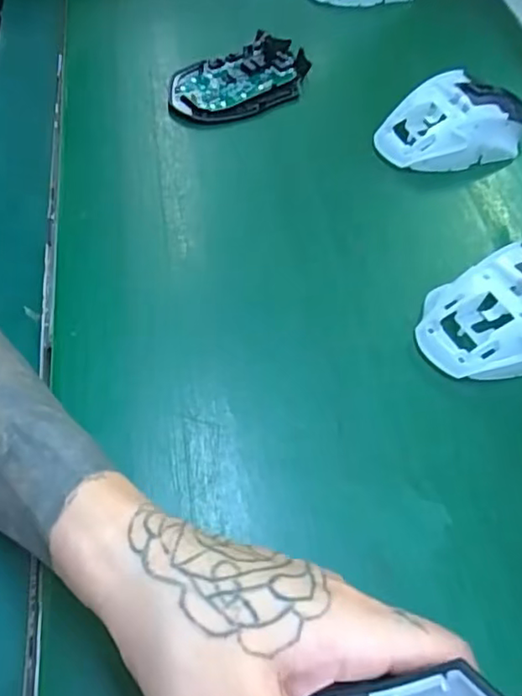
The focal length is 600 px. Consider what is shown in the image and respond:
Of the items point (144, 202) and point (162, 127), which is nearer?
point (144, 202)

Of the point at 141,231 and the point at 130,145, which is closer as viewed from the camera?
the point at 141,231

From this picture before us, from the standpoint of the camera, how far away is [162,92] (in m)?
0.458

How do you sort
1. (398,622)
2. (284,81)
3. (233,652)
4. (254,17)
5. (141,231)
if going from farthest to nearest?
(254,17) → (284,81) → (141,231) → (398,622) → (233,652)

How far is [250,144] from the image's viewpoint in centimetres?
44.4

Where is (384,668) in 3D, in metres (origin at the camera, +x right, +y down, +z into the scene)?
(0.037, 0.100, 0.191)

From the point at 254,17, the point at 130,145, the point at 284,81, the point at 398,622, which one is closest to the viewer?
the point at 398,622

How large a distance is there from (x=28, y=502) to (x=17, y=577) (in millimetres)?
78

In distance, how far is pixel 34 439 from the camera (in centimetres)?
21.2

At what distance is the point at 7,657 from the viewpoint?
0.242 meters

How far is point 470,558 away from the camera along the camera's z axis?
11.40 inches

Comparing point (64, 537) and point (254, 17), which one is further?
point (254, 17)

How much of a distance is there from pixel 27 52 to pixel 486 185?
385 mm

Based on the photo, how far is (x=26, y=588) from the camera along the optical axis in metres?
0.257

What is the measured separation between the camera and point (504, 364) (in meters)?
0.339

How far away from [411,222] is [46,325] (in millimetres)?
245

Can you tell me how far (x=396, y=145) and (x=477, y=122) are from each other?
0.052 m

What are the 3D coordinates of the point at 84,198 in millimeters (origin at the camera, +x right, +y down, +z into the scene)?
(-124, -104, 406)

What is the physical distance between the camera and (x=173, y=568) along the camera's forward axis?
0.187 meters

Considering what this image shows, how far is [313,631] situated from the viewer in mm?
182

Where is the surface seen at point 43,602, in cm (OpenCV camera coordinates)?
(-9.8, 11.4, 25.5)

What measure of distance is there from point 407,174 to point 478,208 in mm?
53

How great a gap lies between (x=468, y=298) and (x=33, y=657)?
0.282 metres
